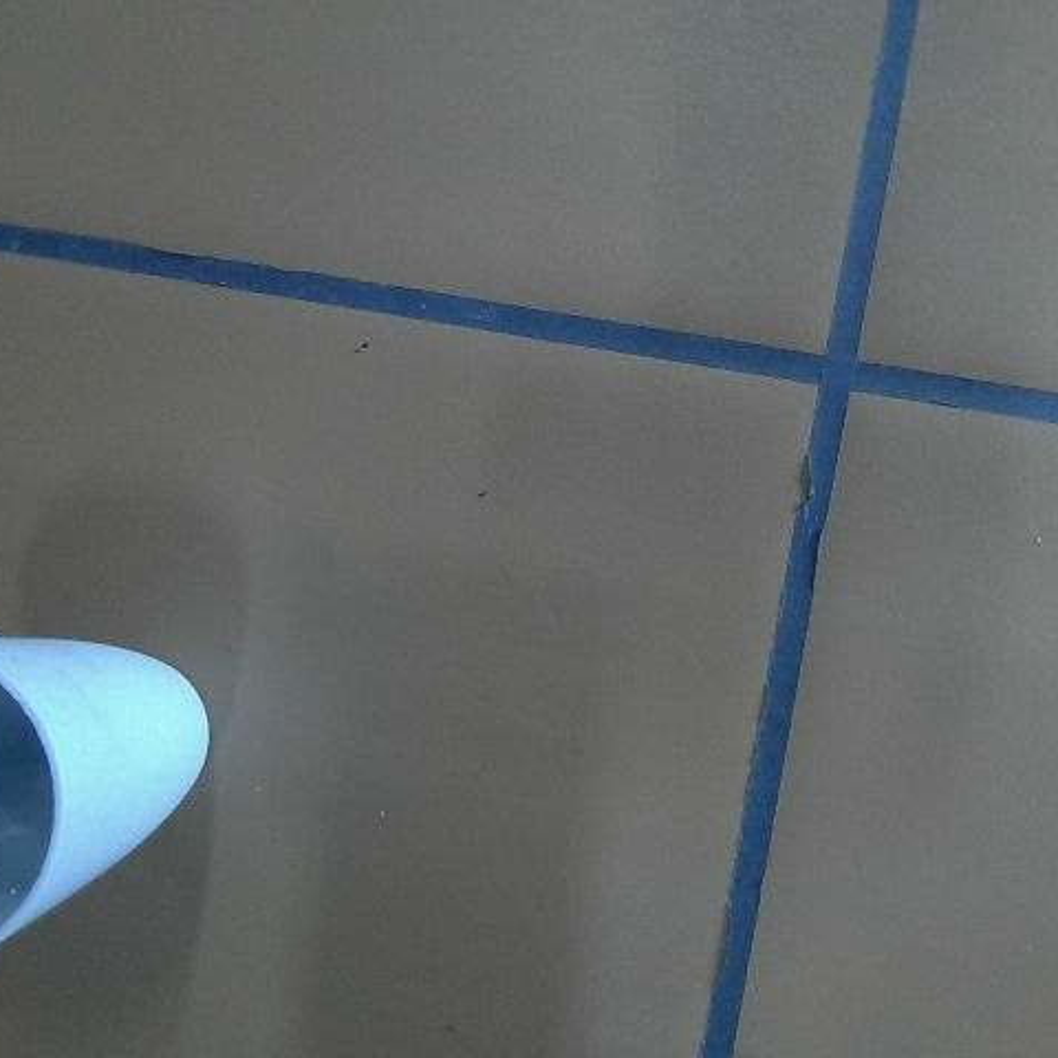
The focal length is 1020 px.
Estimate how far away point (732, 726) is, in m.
0.34
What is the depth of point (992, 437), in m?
0.34
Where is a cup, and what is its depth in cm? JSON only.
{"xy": [7, 799], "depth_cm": 31.8}
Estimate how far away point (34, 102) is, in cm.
35.6
